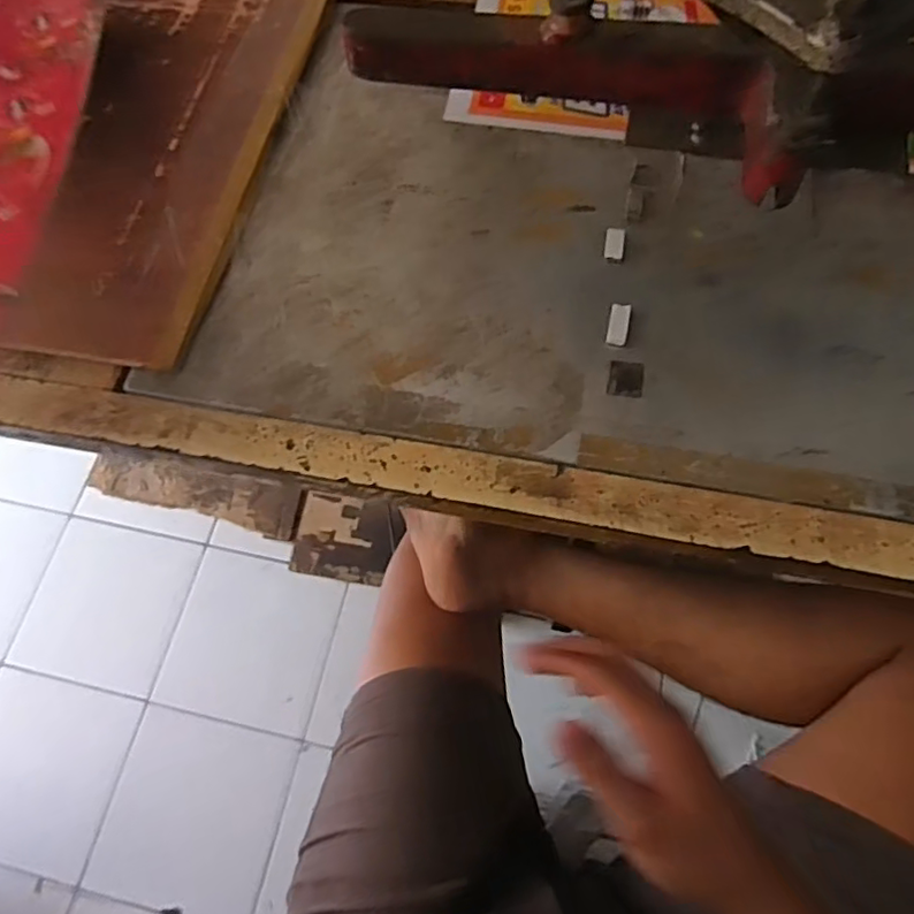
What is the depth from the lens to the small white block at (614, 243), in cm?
46.5
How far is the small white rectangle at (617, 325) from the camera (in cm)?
44.1
